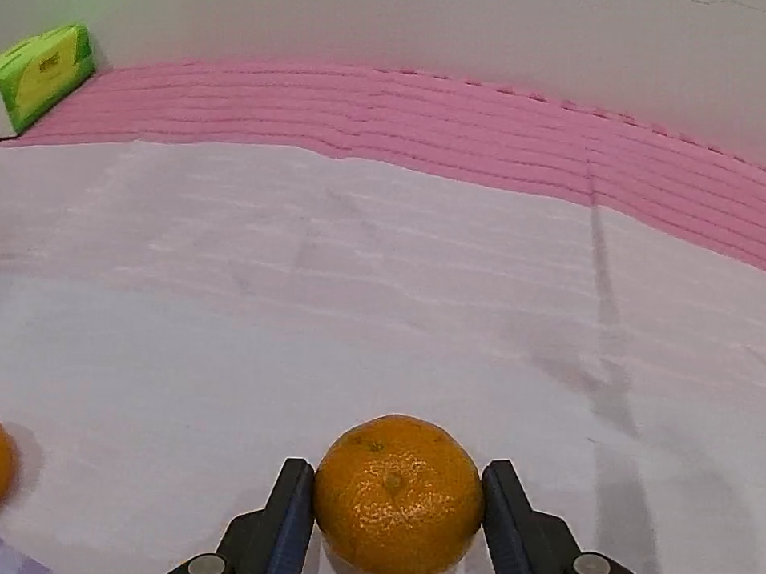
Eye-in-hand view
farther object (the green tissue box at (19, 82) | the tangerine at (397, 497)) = green tissue box
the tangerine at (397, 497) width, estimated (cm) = 4.0
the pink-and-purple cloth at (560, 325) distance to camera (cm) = 20.3
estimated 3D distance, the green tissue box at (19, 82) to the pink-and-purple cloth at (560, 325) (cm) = 45.8
